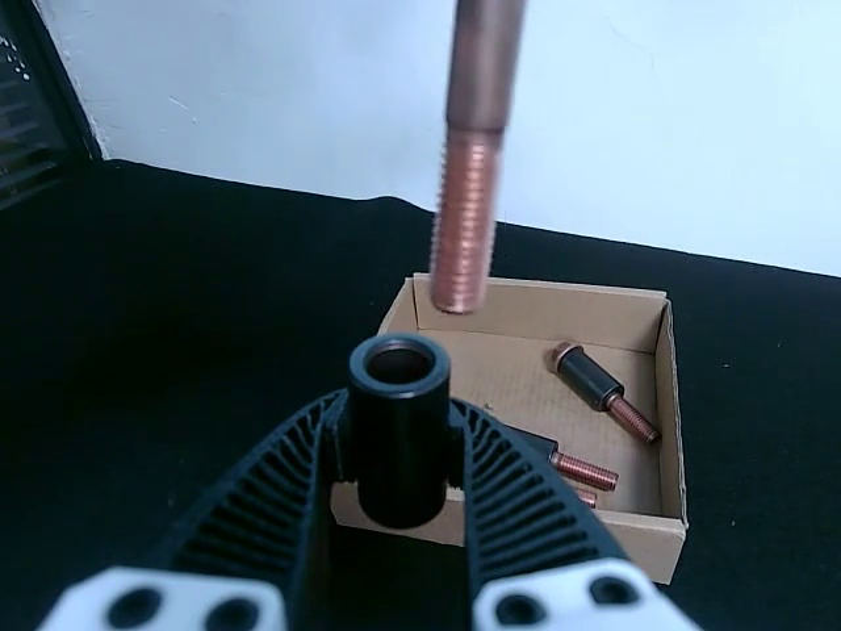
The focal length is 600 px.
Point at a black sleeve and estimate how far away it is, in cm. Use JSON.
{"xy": [398, 441], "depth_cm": 11.5}
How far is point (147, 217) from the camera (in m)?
0.548
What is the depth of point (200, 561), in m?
0.083
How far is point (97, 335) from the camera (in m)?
0.419
